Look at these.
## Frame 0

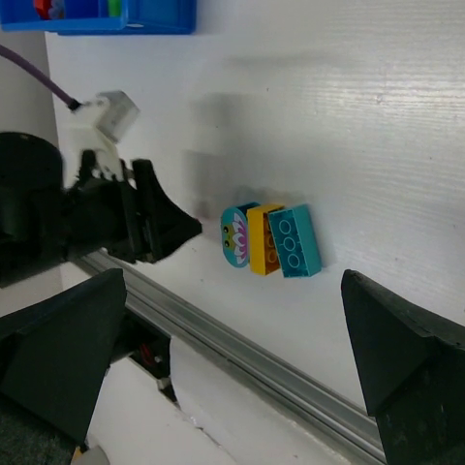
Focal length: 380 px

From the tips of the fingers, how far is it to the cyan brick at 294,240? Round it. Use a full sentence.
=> Measured from the fingertips, the cyan brick at 294,240 is 0.20 m away.
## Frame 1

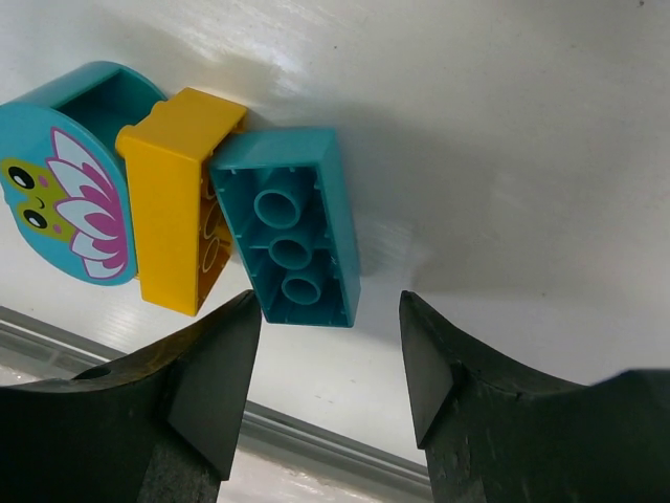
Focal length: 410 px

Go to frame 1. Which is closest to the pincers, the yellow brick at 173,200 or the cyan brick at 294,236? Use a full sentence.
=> When the yellow brick at 173,200 and the cyan brick at 294,236 are compared by distance to the fingertips, the closer is the cyan brick.
